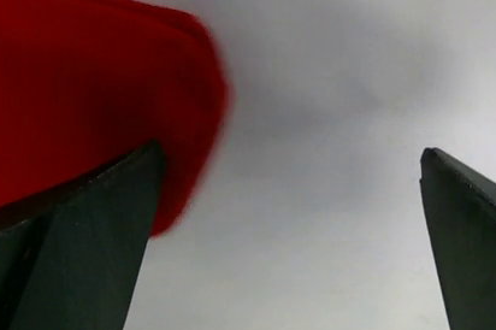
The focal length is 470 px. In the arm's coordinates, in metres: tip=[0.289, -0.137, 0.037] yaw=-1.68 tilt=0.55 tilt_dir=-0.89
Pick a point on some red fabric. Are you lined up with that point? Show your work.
Red fabric: at (54, 77)
Where the gripper would land: (261, 111)
Gap right in the image: about -0.063 m
Gap up in the image: about 0.025 m
Image right, in the arm's axes = (cos(yaw), sin(yaw)) = (cos(-1.68), sin(-1.68)) = (-0.109, -0.994)
Image up, in the arm's axes = (-sin(yaw), cos(yaw)) = (0.994, -0.109)
Move = gap right * image right + gap up * image up = -0.063 * (-0.109, -0.994) + 0.025 * (0.994, -0.109) = (0.032, 0.060) m
Goal = tip + move = (0.289, -0.137) + (0.032, 0.060) = (0.321, -0.077) m
Distance to move = sqrt(0.032^2 + 0.060^2) = 0.068 m
Lined up (within 0.02 m)? 0.068 >= 0.02, so no
